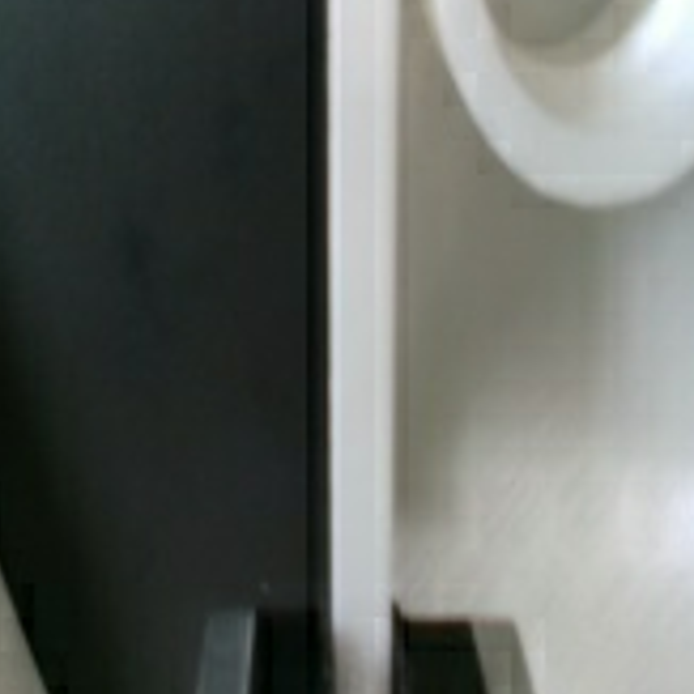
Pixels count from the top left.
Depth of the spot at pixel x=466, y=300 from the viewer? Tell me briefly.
The spot at pixel x=466, y=300 sits about 86 millimeters away.
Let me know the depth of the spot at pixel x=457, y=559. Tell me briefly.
It's 92 millimeters away.
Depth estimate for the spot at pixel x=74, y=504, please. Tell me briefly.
It's about 132 millimeters away.
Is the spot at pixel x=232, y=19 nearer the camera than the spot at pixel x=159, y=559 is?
yep
